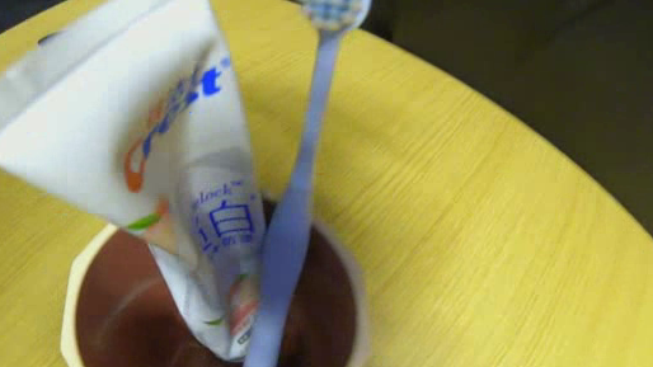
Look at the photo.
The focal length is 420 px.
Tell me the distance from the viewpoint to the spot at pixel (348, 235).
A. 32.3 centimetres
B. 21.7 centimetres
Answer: B
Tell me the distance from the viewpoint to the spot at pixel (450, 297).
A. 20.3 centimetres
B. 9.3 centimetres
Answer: A
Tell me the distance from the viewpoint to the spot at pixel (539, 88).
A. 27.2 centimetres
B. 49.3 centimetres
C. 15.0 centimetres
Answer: A
